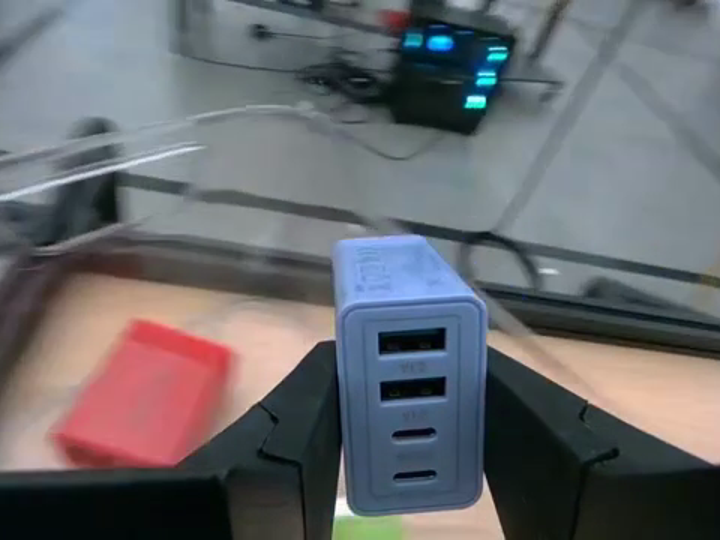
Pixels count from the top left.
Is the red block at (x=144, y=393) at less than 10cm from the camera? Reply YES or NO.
NO.
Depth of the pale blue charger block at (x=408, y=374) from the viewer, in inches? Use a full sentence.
The estimated depth of the pale blue charger block at (x=408, y=374) from the camera is 3.4in.
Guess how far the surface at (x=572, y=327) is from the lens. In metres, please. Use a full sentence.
The camera sees the surface at (x=572, y=327) at a depth of 0.298m.
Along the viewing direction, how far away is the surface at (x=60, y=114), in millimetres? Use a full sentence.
Relative to the camera, the surface at (x=60, y=114) sits at a depth of 1760mm.
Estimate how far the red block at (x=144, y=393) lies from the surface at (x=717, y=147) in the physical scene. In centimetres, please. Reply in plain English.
Straight-line distance, the surface at (x=717, y=147) to the red block at (x=144, y=393): 368.5cm.
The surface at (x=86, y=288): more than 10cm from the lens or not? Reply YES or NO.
YES.
